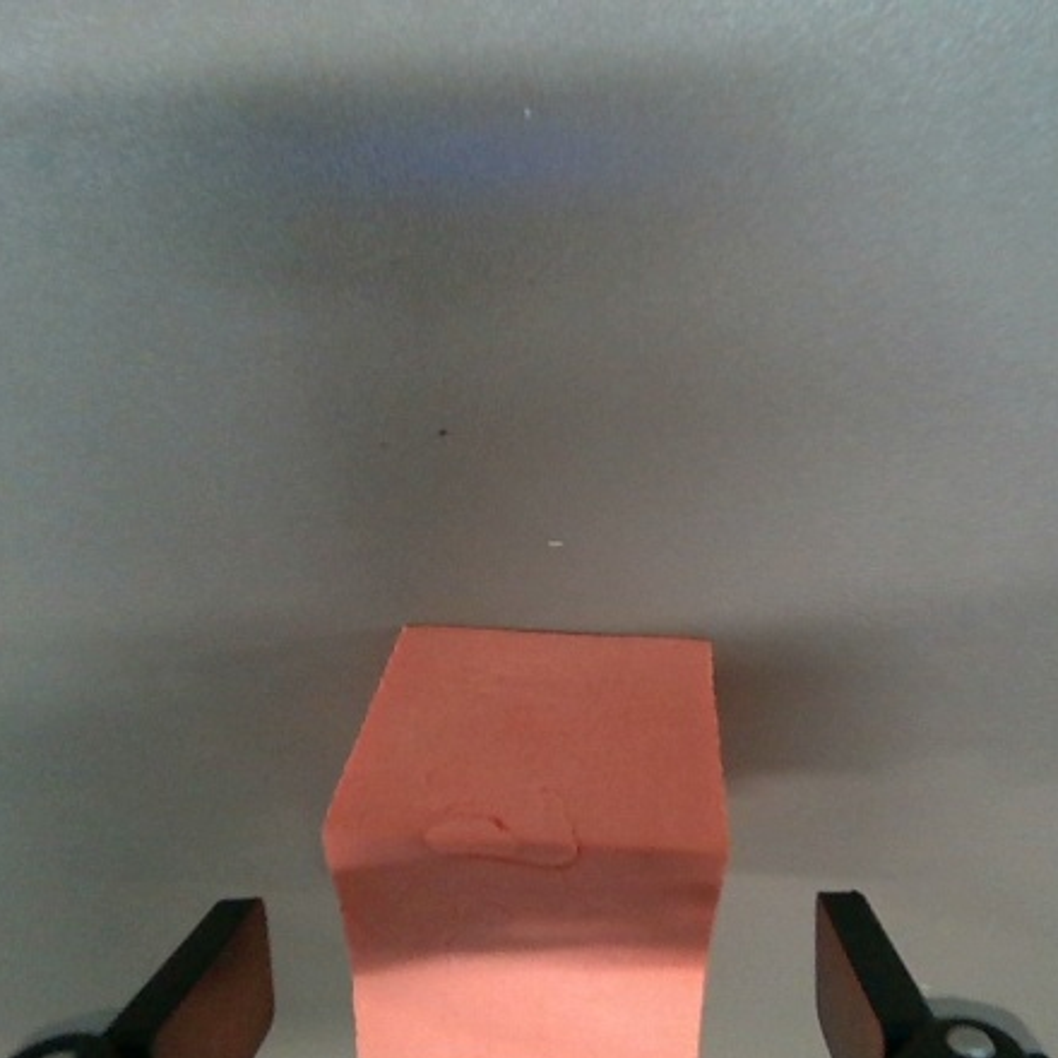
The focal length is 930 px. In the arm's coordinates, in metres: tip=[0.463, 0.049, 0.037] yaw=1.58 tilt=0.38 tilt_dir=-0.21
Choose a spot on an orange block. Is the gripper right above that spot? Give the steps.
Orange block: at (532, 842)
Spot straight below the gripper: (545, 919)
Gap right in the image ≈ 0.000 m
Gap up in the image ≈ 0.028 m
Image right, in the arm's axes = (cos(yaw), sin(yaw)) = (cos(1.58), sin(1.58)) = (-0.009, 1.000)
Image up, in the arm's axes = (-sin(yaw), cos(yaw)) = (-1.000, -0.009)
Move = gap right × image right + gap up × image up = 0.000 × (-0.009, 1.000) + 0.028 × (-1.000, -0.009) = (-0.028, 0.000) m
New position = tip + move = (0.463, 0.049) + (-0.028, 0.000) = (0.435, 0.049) m
Length of the move = √((-0.028)² + 0.000²) = 0.028 m
Lined up (within 0.02 m)? 0.028 ≥ 0.02, so no
